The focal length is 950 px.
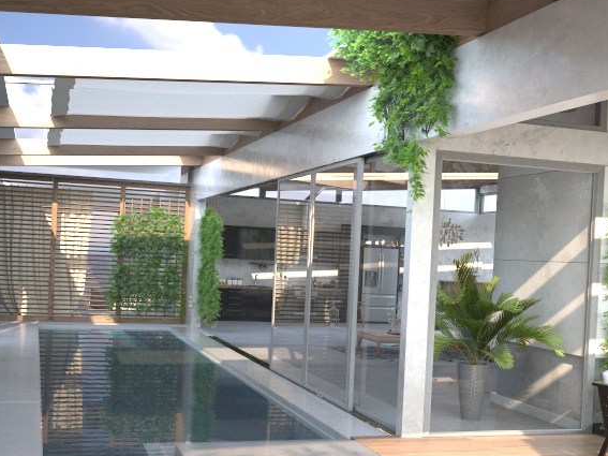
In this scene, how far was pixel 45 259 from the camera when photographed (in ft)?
70.1

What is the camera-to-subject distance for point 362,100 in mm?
10172

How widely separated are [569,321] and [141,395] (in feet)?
16.6

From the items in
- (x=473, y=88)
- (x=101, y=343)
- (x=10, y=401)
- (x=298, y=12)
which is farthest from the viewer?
(x=101, y=343)

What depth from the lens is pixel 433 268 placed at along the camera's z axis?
8.70m

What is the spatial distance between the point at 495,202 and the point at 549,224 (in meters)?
0.62

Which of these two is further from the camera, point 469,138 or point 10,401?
point 10,401

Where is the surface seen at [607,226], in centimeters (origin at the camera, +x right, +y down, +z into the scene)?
(300, -2, 922)

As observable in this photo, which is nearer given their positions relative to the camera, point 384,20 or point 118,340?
point 384,20

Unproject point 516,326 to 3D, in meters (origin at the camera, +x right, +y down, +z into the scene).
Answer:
(2.04, 0.95, 8.97)

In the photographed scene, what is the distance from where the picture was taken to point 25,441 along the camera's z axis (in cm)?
798

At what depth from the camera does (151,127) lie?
44.4 feet

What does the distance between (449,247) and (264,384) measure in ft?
13.6

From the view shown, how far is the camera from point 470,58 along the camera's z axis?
7598 mm

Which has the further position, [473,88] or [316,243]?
[316,243]

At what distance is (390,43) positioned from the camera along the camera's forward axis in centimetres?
830

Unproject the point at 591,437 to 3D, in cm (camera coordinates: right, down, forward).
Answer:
(277, 201, 889)

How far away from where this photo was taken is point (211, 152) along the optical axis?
18.0 m

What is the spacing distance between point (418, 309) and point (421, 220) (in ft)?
2.68

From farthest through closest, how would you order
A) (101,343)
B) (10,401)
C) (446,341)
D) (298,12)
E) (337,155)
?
(101,343) → (337,155) → (10,401) → (446,341) → (298,12)

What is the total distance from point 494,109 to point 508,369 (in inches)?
116

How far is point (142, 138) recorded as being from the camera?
16446 millimetres

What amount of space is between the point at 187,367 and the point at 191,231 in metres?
7.58
